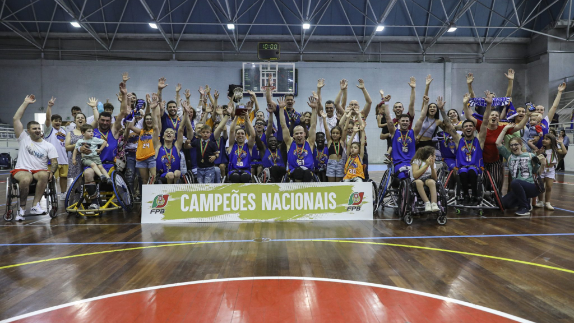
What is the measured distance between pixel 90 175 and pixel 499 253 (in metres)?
5.08

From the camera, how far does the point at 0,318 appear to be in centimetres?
208

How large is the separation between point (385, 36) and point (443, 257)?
46.3ft

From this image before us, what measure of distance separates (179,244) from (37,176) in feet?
9.15

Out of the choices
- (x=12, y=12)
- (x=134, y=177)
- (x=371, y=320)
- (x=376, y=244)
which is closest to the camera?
(x=371, y=320)

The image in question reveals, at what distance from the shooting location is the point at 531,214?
5184mm

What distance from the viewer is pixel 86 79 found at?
49.6ft

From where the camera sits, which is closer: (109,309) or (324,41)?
(109,309)

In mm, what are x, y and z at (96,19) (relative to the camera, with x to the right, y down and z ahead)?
(-7475, -5543, 14133)

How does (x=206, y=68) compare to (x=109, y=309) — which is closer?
(x=109, y=309)

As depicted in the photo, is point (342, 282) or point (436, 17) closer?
point (342, 282)

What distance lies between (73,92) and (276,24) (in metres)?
9.09

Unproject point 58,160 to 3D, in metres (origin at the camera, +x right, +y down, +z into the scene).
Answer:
(-4.20, -0.02, 6.63)

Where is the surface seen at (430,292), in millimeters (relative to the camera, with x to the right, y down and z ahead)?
(960, 874, 2410)

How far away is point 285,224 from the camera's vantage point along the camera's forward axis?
4648mm

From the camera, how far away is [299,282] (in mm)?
2590

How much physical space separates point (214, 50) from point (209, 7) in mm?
1885

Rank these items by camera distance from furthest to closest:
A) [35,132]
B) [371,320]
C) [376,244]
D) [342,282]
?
[35,132], [376,244], [342,282], [371,320]

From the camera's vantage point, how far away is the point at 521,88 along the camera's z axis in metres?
16.2

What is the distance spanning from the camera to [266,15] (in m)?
14.3

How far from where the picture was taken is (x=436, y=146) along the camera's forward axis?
20.4ft

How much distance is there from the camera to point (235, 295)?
2367 millimetres

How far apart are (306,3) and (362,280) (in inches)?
526
